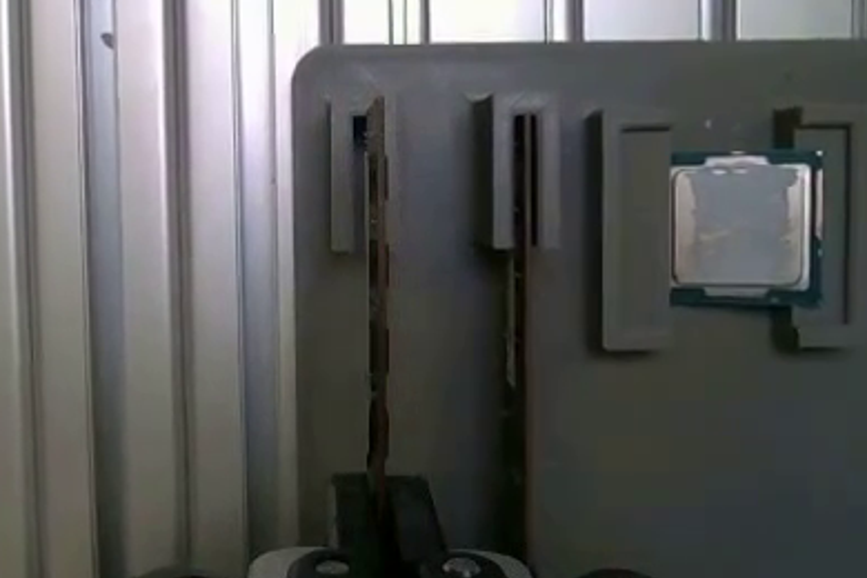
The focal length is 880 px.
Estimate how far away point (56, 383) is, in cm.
22.6
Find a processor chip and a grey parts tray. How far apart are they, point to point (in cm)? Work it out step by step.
Processor chip: at (745, 210), depth ≈ 20.8 cm
Grey parts tray: at (741, 454), depth ≈ 22.0 cm
Offset across the image ≈ 6.2 cm
Depth offset = 22.0 − 20.8 = 1.2 cm
Distance = √(offset across the image² + depth offset²) = √(6.2² + 1.2²) = 6.3 cm
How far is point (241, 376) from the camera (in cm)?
22.6
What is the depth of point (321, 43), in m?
0.221
